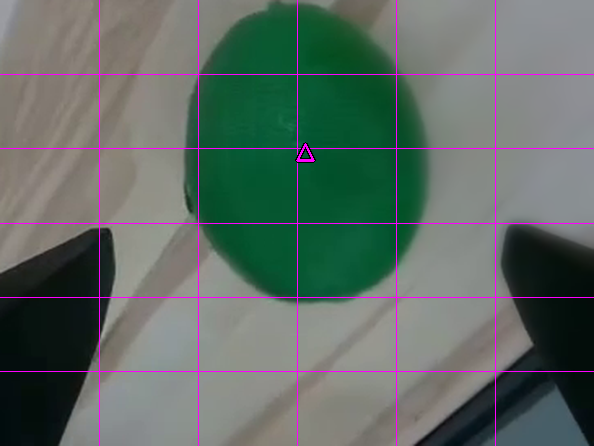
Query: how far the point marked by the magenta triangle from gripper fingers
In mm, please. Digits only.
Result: 28
